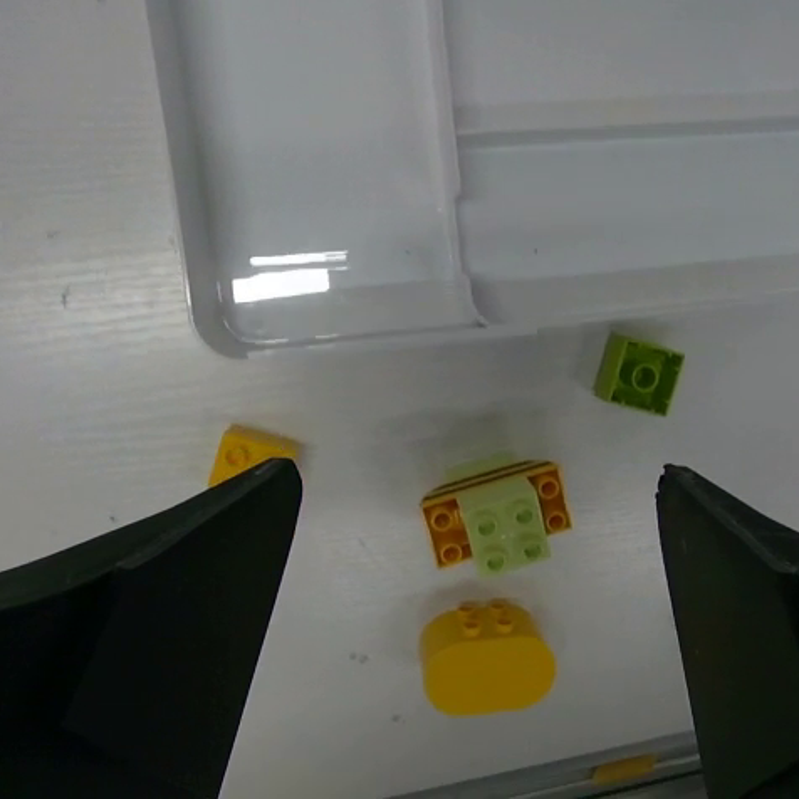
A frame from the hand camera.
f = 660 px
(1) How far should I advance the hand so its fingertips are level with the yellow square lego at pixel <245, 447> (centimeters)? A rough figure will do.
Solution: 8 centimeters
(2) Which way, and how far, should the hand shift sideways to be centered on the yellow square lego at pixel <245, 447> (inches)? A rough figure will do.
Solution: 4 inches left
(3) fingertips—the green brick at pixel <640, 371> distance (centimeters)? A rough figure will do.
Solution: 19 centimeters
